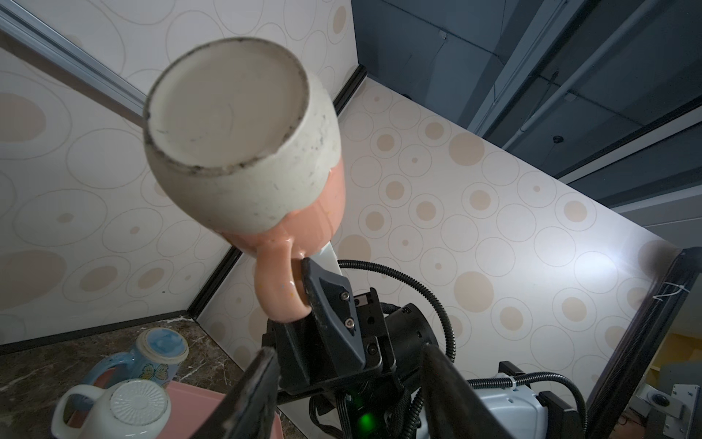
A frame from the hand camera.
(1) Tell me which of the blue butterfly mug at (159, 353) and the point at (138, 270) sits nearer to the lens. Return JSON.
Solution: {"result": "blue butterfly mug at (159, 353)"}
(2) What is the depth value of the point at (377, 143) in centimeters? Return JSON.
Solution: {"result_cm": 81.1}
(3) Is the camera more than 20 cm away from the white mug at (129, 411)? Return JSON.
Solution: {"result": true}
